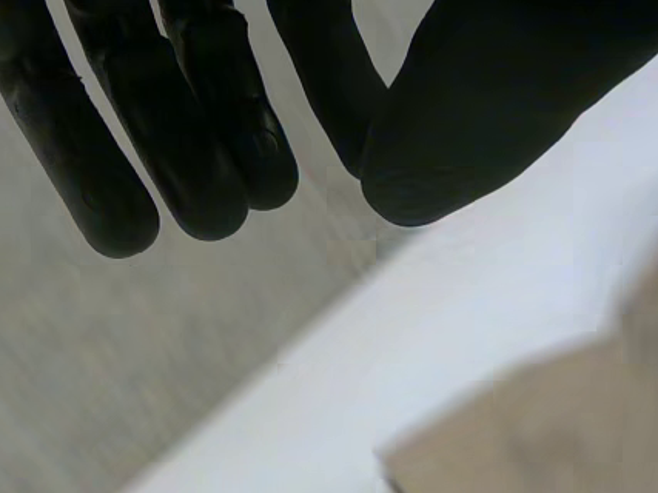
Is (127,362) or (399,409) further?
(127,362)

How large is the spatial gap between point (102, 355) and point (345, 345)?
0.873 feet

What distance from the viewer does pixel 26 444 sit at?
61.9 centimetres

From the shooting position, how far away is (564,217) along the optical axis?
2.036 ft

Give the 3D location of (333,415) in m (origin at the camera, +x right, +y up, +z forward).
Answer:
(0.004, -0.158, 0.567)

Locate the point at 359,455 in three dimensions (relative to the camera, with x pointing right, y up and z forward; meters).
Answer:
(0.025, -0.172, 0.501)

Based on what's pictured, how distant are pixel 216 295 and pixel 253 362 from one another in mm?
94

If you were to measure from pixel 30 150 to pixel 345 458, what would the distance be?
434 mm

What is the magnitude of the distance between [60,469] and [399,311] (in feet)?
1.332

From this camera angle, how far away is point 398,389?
0.553m

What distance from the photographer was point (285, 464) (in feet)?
1.776

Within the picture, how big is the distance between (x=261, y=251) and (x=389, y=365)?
0.698 feet

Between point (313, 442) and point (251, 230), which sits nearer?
point (313, 442)

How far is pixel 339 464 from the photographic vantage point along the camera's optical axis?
50.3 cm

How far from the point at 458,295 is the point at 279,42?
1.147 feet

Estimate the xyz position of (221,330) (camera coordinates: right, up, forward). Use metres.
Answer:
(-0.126, -0.098, 0.697)

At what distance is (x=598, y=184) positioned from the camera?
0.638 meters

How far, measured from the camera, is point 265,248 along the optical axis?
2.333 ft

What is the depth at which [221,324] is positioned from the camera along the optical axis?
69.6 cm

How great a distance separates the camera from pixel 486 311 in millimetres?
571

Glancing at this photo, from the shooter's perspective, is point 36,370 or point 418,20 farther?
point 418,20
